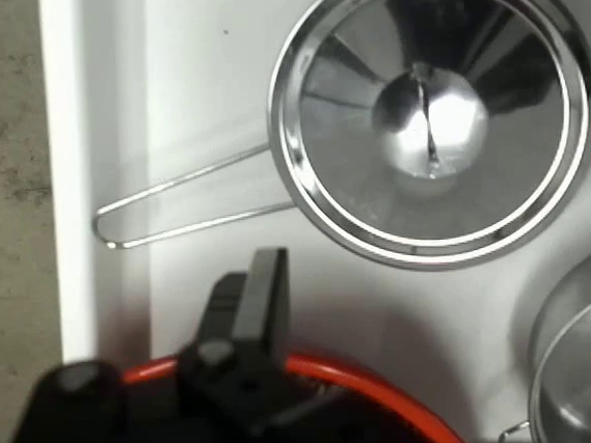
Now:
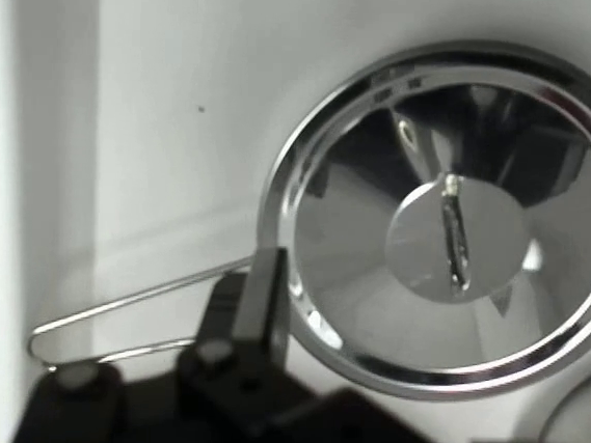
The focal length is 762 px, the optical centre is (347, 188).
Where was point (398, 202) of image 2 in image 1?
[379, 91]
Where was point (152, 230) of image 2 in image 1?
[191, 139]
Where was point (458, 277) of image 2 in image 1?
[434, 157]
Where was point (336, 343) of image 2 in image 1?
[337, 219]
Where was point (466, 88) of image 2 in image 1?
out of view
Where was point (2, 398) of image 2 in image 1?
[74, 273]
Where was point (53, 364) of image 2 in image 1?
[114, 247]
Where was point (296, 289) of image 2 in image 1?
[301, 171]
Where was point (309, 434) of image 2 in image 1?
on the gripper
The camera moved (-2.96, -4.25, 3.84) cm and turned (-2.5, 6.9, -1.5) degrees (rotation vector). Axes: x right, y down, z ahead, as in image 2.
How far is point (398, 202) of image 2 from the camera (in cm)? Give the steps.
Same point in image 1: (379, 91)
Lens distortion: small
Without the rotation = (379, 91) rotated by (2.5, -6.9, 1.5) degrees = (290, 56)
Parallax in y = 56 - 202 = -146 px
Pixels from centre = 56 - 188 = -132 px
Depth = (focal length × move down - pixels from centre × move ahead) / parallax = (762 × (-4.25) - (-132) × 3.84) / (-146) = (-3238.5 - (-506.88)) / (-146) = -2731.62 / (-146) = 18.7 cm
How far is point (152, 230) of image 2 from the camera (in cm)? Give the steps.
Same point in image 1: (191, 139)
Lens distortion: small
Without the rotation = (191, 139) rotated by (2.5, -6.9, 1.5) degrees = (93, 98)
Parallax in y = 98 - 230 = -132 px
Pixels from centre = 98 - 188 = -90 px
Depth = (focal length × move down - pixels from centre × move ahead) / parallax = (762 × (-4.25) - (-90) × 3.84) / (-132) = (-3238.5 - (-345.6)) / (-132) = -2892.9 / (-132) = 21.9 cm
